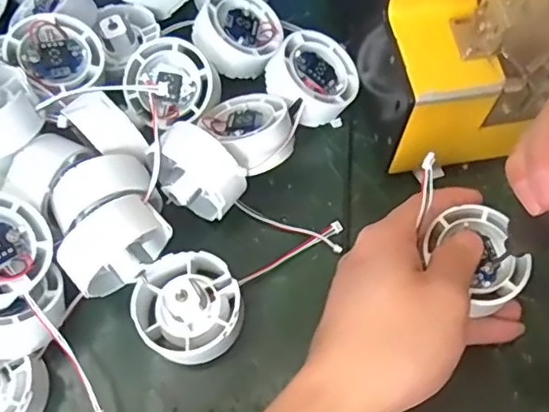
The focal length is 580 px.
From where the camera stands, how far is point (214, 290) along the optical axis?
0.303m

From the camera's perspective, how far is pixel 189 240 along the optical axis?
0.331 m

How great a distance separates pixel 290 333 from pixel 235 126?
0.394 feet

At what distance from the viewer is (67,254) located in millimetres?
291

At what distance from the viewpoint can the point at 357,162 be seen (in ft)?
1.170

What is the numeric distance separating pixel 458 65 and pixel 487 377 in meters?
0.160

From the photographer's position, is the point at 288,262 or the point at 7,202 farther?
the point at 288,262

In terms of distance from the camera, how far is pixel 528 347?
302 mm

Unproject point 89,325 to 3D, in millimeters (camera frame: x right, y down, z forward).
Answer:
(-101, 66, 318)

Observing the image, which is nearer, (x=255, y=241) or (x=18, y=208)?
(x=18, y=208)

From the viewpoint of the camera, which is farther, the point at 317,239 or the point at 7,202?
the point at 317,239

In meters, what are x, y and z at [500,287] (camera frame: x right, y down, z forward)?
(0.113, 0.040, 0.285)

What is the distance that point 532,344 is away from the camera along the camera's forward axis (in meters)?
0.303

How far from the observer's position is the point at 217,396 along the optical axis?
291mm

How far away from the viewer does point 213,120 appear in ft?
1.119

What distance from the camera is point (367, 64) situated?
0.362 metres

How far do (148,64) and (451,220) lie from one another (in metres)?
0.197

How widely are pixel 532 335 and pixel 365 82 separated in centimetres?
17.6

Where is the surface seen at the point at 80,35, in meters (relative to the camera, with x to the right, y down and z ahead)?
(-0.114, -0.100, 0.347)

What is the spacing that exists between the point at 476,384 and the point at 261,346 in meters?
0.113

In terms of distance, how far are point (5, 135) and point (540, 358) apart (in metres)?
0.298
